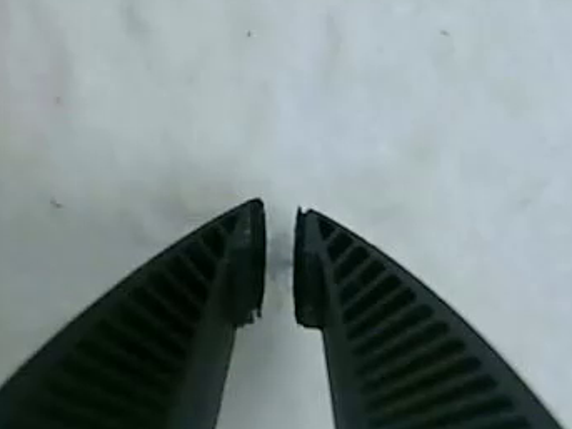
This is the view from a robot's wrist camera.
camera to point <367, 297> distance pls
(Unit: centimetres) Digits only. 11.2
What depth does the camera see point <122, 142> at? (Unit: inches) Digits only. 6.1
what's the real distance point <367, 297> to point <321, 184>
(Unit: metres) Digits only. 0.047
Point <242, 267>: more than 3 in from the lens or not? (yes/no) yes
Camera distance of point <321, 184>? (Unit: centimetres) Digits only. 15.4
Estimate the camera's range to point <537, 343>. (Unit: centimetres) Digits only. 15.3
